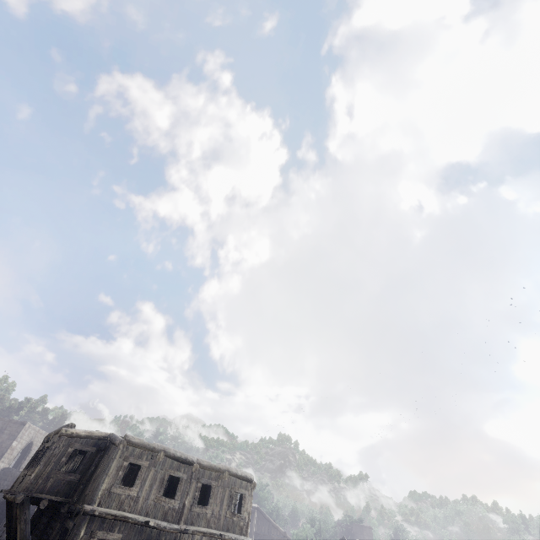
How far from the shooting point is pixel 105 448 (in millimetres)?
14828

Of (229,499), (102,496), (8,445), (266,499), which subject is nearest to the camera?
(102,496)

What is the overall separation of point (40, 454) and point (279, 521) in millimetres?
55897

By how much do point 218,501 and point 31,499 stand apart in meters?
9.57

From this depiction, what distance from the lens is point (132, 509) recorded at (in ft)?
42.1

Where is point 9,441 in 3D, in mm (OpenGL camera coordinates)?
(-31272, -20628, -32438)

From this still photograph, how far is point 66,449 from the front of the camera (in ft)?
45.5

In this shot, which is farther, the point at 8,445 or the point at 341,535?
the point at 341,535

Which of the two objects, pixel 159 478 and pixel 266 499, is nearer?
pixel 159 478

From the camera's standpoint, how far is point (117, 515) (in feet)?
40.2

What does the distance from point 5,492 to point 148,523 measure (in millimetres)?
6330

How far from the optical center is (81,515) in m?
11.9

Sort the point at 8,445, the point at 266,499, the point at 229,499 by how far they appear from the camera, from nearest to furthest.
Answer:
1. the point at 229,499
2. the point at 8,445
3. the point at 266,499

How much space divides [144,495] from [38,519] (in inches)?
295

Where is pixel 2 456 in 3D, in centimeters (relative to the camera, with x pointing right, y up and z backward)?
(-3113, -2172, -3138)

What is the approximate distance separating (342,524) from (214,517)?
66405 millimetres

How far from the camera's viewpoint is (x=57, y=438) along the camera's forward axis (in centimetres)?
1395

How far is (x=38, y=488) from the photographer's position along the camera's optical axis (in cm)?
1259

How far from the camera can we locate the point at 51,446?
1366cm

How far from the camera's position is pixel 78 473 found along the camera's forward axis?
45.1 feet

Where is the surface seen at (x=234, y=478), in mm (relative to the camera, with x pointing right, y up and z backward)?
(-2218, -12919, -16703)

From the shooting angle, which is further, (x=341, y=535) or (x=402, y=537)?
(x=402, y=537)

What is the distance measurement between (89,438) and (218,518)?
27.6 ft
